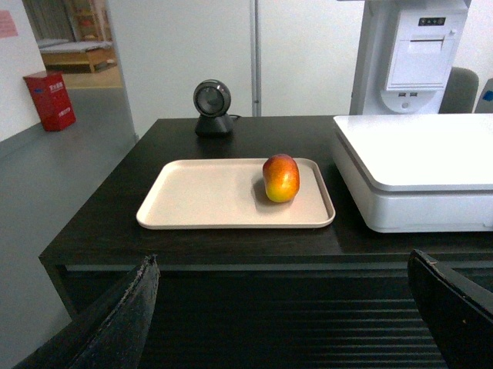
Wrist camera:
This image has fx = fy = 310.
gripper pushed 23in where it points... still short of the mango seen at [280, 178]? no
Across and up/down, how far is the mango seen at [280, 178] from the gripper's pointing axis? right by 1.3in, down by 6.2in
